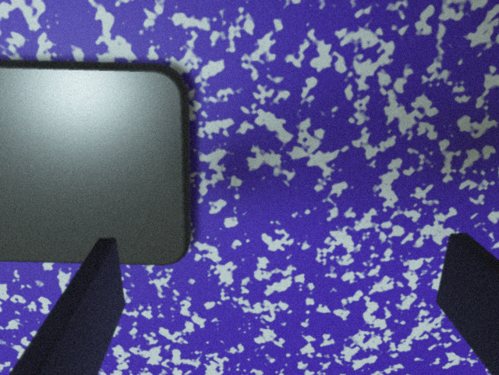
Does the phone at (42,160) lie closer than 3 centimeters to the tips of the claw?
a) Yes b) No
Answer: b)
How far are the gripper fingertips from pixel (191,226)?
a) 0.7 centimeters b) 1.4 centimeters c) 2.9 centimeters d) 5.9 centimeters
Answer: d)
In tool terms, how much left/right and up/down until the tool tip points at pixel (205,8)?
a) 1.9 centimeters left, 5.7 centimeters down b) 1.9 centimeters left, 5.7 centimeters up
Answer: b)
